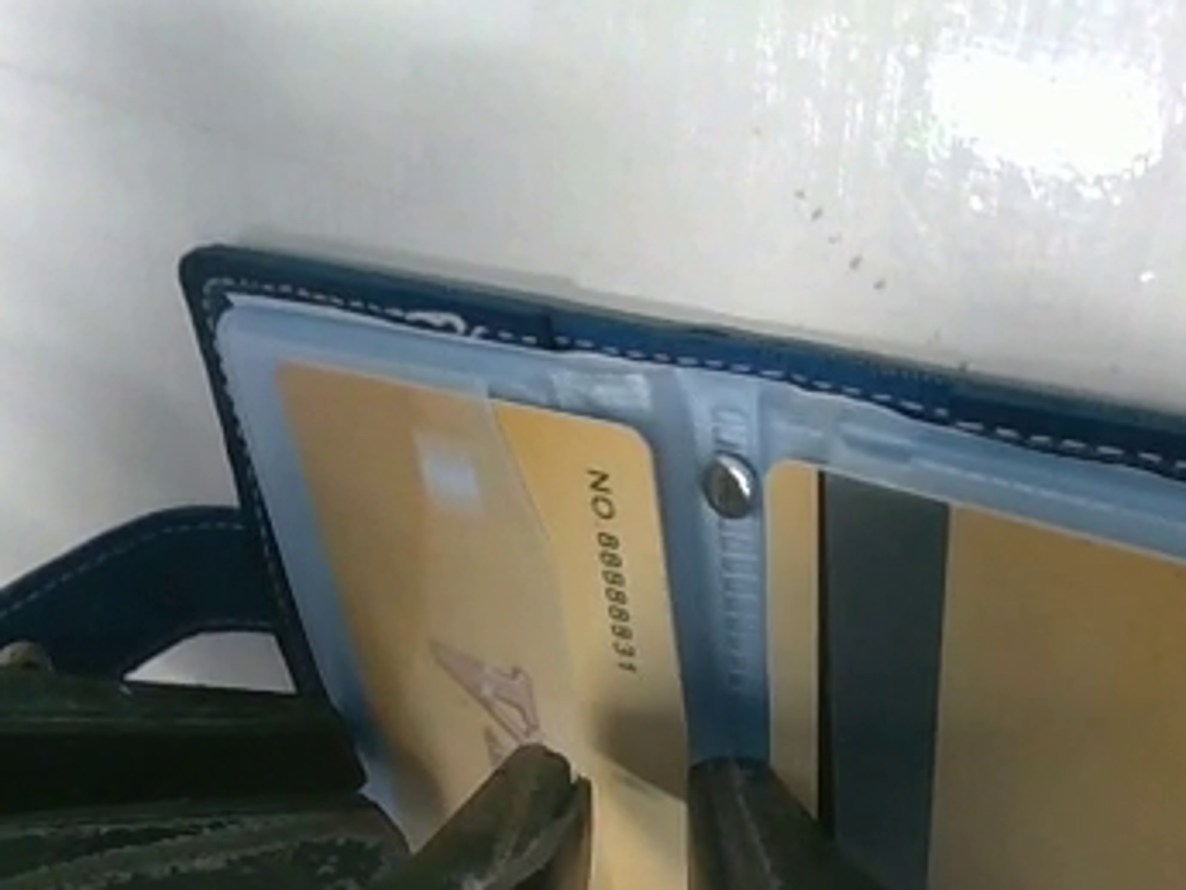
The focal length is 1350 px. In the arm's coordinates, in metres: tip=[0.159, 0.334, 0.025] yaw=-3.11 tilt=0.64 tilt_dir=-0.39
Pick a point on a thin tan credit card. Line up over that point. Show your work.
Thin tan credit card: at (1129, 757)
Going straight down, the gripper lands at: (664, 749)
Error right in the image ~ 0.049 m
Error up in the image ~ 0.023 m
Image right, in the arm's axes = (cos(yaw), sin(yaw)) = (cos(-3.11), sin(-3.11)) = (-1.000, -0.032)
Image up, in the arm's axes = (-sin(yaw), cos(yaw)) = (0.032, -1.000)
Move = error right * image right + error up * image up = 0.049 * (-1.000, -0.032) + 0.023 * (0.032, -1.000) = (-0.048, -0.025) m
New position = tip + move = (0.159, 0.334) + (-0.048, -0.025) = (0.111, 0.309) m
Length of the move = sqrt((-0.048)**2 + (-0.025)**2) = 0.054 m
Lined up to begin with (within 0.02 m)? 0.054 >= 0.02, so no
